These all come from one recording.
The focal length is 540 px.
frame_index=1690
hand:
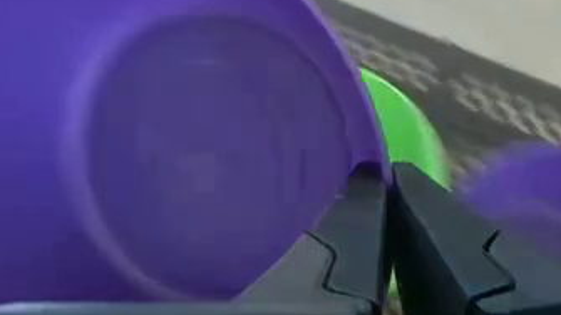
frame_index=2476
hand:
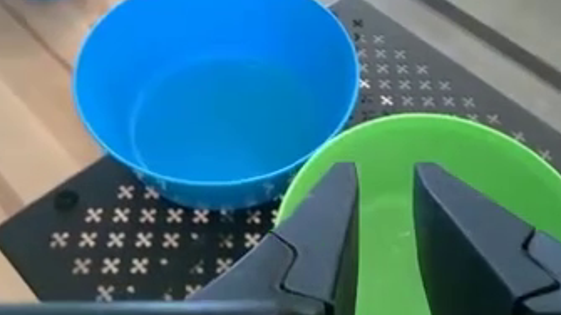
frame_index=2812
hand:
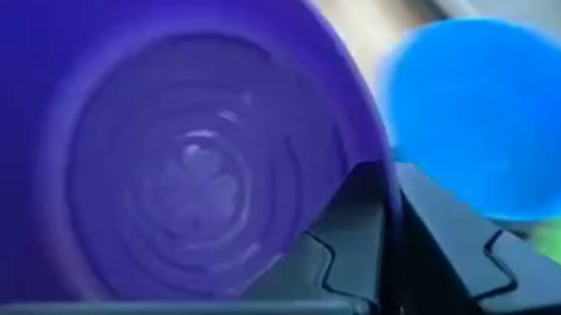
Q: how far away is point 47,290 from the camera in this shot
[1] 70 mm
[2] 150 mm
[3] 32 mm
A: [2] 150 mm
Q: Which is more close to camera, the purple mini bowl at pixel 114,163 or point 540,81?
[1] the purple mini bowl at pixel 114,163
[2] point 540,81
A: [1] the purple mini bowl at pixel 114,163
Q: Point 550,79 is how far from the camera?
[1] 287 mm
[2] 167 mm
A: [1] 287 mm
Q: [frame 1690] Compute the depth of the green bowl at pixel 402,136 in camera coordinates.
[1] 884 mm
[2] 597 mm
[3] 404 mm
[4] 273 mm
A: [4] 273 mm
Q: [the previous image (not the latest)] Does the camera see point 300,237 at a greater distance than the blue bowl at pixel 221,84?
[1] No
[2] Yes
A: [1] No
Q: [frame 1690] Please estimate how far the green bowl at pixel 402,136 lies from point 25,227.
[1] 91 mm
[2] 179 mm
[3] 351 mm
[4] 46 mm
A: [2] 179 mm
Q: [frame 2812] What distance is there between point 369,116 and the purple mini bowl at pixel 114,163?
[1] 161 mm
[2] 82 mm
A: [2] 82 mm
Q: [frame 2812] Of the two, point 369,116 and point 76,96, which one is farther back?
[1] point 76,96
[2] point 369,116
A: [1] point 76,96
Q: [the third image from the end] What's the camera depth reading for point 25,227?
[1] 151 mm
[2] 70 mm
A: [1] 151 mm
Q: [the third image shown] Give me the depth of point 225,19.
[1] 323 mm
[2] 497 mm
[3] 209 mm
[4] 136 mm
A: [4] 136 mm
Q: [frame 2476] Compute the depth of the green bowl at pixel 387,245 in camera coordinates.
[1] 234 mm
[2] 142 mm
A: [1] 234 mm
